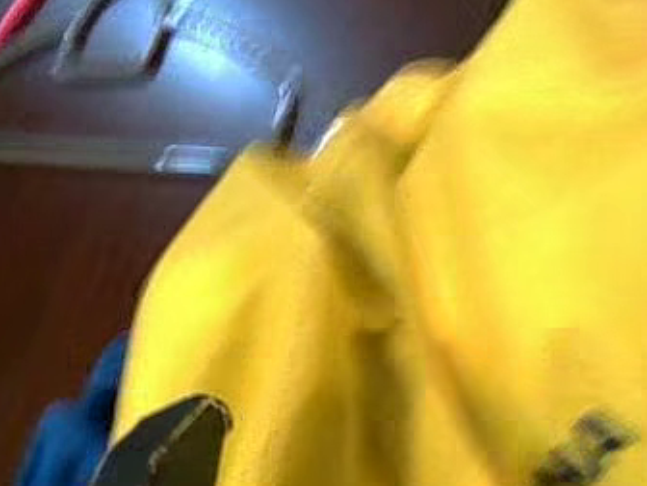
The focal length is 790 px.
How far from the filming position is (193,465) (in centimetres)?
9.7

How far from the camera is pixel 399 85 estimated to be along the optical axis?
22.9 cm

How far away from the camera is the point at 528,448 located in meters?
0.144

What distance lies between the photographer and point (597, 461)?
5.23 inches

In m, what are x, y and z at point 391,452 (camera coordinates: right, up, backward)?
(0.014, -0.042, -0.155)

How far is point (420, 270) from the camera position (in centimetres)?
17.7

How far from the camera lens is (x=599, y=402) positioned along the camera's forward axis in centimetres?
13.9

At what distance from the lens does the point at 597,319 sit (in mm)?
146

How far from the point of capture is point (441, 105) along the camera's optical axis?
0.206 metres

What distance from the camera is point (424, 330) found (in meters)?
0.166

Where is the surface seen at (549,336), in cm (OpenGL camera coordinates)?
(4.5, -1.8, -15.1)
